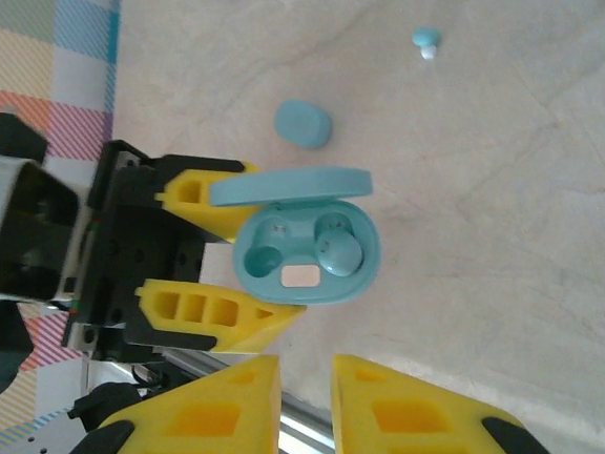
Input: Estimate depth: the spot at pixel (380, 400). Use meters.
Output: I'd say 0.071 m.
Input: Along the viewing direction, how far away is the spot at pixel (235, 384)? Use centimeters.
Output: Maybe 7.6 cm.
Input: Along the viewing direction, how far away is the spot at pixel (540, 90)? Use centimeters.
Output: The camera is 29.6 cm from the spot at pixel (540, 90).
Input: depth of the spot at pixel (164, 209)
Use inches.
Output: Its depth is about 6.9 in.
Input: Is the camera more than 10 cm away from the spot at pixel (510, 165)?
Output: yep
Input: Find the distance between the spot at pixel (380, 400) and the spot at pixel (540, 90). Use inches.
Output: My estimate is 12.0 in.
